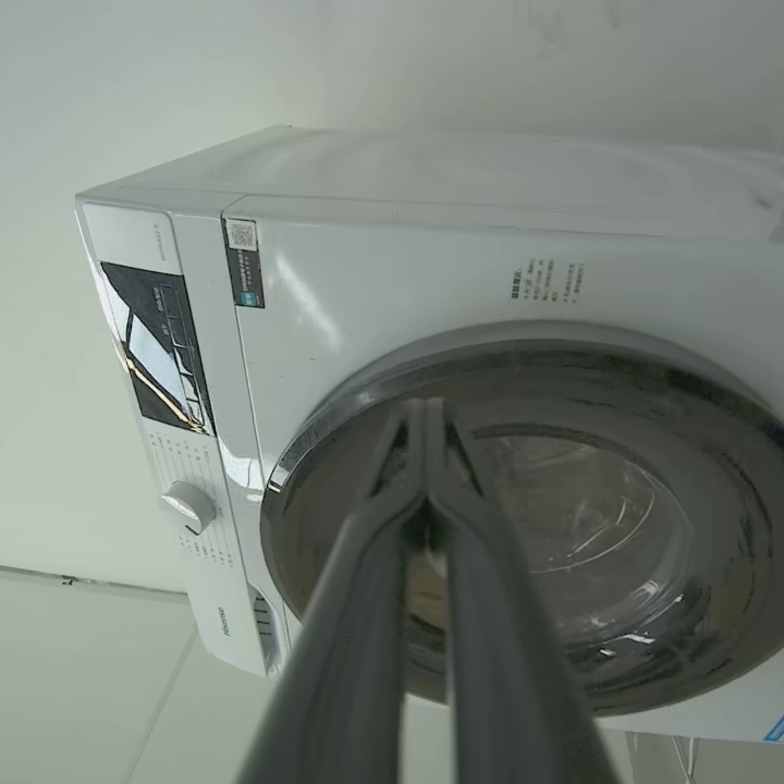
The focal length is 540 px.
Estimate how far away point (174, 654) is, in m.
1.424
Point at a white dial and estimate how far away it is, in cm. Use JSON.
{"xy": [184, 497], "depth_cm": 51.7}
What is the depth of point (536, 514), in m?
0.533
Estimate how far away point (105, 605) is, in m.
1.555
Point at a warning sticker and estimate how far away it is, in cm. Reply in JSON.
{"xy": [547, 281], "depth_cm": 36.5}
